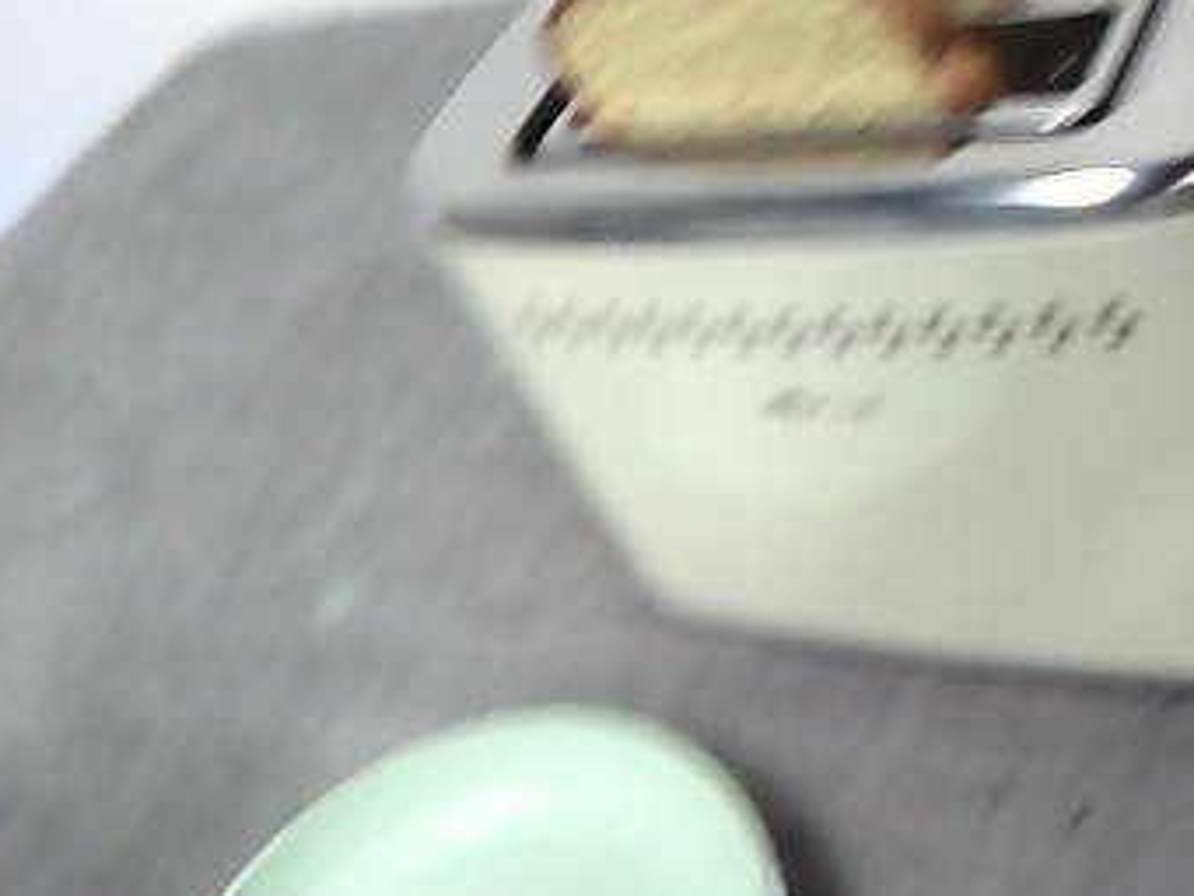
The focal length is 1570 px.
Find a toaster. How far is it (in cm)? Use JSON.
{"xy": [1052, 379], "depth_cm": 35.3}
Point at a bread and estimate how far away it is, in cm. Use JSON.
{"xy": [733, 22], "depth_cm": 35.2}
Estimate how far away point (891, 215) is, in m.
0.334
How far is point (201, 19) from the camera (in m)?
1.034
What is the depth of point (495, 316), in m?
0.422
